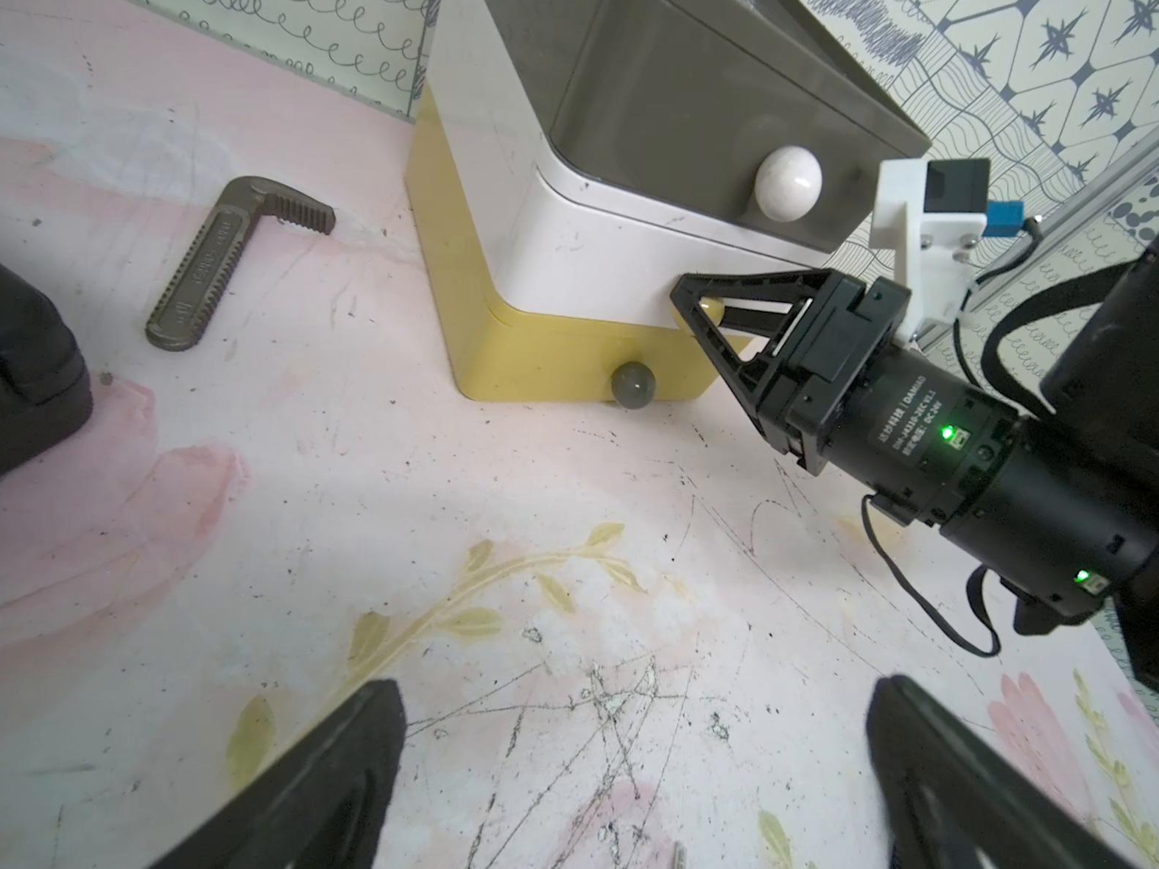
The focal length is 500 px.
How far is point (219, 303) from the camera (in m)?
0.247
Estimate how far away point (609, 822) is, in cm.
21.3
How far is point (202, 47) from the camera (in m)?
0.333
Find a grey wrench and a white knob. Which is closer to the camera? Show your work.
Grey wrench: at (255, 196), depth ~ 27.8 cm
White knob: at (790, 171), depth ~ 21.2 cm
Comparison: 21.2 < 27.8
Closer to the camera: white knob
